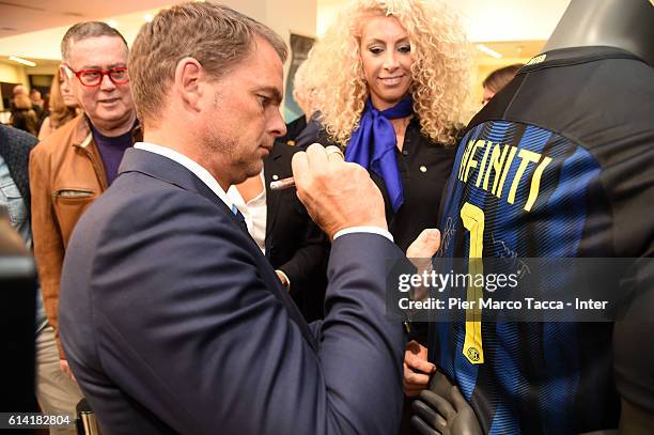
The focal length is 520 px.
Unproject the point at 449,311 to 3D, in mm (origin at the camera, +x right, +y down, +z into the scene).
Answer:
(264, 203, 1115)

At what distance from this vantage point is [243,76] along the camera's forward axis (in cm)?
88

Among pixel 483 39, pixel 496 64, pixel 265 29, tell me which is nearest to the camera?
pixel 265 29

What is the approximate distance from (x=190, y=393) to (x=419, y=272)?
632mm

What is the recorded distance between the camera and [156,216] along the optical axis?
2.25 feet

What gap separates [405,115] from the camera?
1.99 metres

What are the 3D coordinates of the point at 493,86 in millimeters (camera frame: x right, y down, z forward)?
(996, -788, 3102)

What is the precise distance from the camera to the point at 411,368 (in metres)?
1.27

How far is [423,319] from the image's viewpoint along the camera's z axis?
1.22 metres

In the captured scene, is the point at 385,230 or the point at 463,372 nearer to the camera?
the point at 385,230

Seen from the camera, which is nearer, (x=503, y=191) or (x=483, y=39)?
(x=503, y=191)

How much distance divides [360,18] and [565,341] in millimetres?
1534

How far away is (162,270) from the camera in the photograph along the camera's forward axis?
658 millimetres

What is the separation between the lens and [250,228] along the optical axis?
2002mm

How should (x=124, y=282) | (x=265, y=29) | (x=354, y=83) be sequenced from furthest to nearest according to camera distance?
(x=354, y=83) → (x=265, y=29) → (x=124, y=282)

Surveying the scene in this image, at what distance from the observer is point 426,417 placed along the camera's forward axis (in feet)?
3.54

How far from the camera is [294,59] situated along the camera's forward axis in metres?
4.75

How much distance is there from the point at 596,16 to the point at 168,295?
2.73 ft

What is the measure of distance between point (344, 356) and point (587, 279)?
1.27 feet

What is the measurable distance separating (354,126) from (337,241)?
4.08 ft

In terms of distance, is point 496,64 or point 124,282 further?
point 496,64

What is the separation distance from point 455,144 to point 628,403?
1.32m

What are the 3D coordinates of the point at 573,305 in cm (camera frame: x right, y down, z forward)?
(39, 14, 81)
